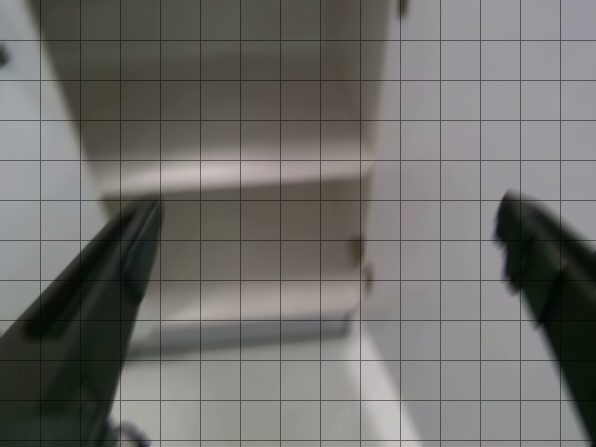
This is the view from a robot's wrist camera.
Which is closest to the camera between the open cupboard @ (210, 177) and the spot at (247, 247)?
the open cupboard @ (210, 177)
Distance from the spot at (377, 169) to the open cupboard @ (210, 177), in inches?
8.5 inches
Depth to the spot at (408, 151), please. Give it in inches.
18.6 inches
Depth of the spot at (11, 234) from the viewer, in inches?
22.6 inches
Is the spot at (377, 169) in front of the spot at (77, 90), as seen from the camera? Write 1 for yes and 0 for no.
1
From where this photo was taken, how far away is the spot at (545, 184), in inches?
11.2 inches
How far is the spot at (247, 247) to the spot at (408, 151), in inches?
17.0 inches
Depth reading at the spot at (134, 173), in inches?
22.4 inches
